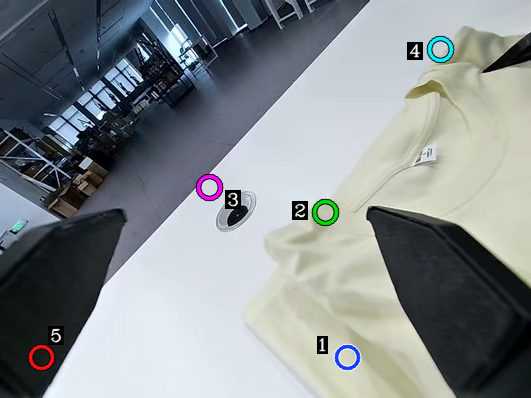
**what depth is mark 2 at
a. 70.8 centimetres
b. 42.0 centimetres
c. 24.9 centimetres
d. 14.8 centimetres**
c

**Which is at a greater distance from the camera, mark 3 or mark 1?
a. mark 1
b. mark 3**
b

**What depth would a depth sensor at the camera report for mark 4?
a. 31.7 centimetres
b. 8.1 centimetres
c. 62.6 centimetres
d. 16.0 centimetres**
a

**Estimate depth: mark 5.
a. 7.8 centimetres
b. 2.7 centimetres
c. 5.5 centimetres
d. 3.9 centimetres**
c

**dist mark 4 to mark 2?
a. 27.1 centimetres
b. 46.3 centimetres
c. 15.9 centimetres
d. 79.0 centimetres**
a

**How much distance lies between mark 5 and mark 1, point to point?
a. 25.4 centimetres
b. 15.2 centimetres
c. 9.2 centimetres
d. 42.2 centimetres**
b

